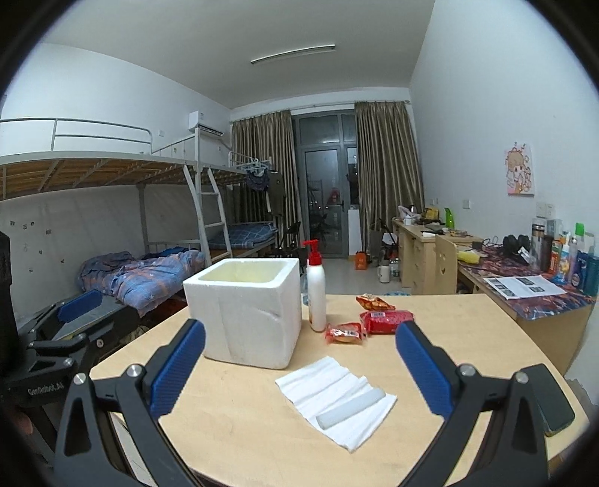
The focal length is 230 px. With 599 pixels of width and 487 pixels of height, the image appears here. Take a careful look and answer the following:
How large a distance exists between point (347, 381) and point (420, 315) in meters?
0.28

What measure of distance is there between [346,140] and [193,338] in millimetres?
4032

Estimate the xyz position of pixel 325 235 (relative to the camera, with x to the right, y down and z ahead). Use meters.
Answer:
(0.435, -0.339, 3.961)

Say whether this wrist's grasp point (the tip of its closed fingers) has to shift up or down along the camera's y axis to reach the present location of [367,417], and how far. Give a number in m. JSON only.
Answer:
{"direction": "down", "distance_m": 0.178}

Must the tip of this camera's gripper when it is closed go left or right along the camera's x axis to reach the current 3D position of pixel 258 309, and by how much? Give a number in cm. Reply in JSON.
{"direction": "left", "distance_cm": 6.3}

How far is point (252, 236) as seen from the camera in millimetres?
3325

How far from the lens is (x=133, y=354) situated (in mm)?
362

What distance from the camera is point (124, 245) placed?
76.81 inches

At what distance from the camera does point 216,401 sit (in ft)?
0.92

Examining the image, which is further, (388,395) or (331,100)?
(331,100)

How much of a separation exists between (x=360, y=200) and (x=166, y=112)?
3235 millimetres

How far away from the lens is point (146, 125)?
2.05 meters

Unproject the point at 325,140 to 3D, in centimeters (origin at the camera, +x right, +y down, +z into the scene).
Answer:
(44.6, -197.5, 359.5)

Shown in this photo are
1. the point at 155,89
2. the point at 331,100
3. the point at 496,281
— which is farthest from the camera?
the point at 331,100

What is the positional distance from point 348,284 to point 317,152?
233.8cm

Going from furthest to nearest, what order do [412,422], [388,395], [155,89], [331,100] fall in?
1. [331,100]
2. [155,89]
3. [388,395]
4. [412,422]

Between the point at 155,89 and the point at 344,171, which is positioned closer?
the point at 155,89

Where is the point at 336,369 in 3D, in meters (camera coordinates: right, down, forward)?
(0.061, 0.191, 0.348)

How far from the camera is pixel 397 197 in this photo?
3325 mm

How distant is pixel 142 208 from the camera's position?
2.18 metres

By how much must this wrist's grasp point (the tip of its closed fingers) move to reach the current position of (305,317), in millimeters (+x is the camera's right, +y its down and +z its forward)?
(13, 115, 416)

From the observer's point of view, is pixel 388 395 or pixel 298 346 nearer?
pixel 388 395

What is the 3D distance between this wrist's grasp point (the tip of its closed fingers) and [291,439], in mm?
211

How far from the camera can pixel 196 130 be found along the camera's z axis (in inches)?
70.22

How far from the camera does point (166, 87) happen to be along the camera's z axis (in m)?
2.17

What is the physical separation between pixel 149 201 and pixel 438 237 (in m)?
2.89

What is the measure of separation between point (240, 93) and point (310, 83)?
1.21 meters
